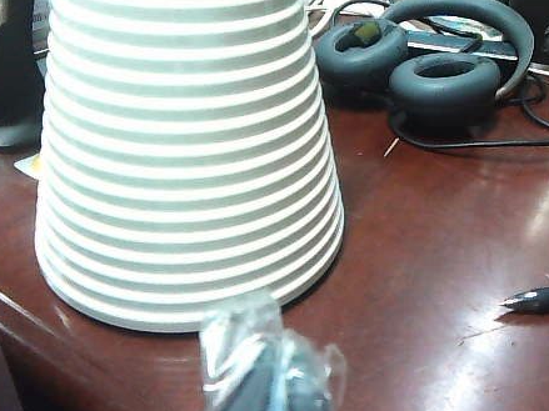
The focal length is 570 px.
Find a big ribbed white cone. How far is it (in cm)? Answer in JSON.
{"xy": [180, 86], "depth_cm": 23.3}
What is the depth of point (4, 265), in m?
0.307
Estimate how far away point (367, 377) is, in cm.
25.7
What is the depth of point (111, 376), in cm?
25.2
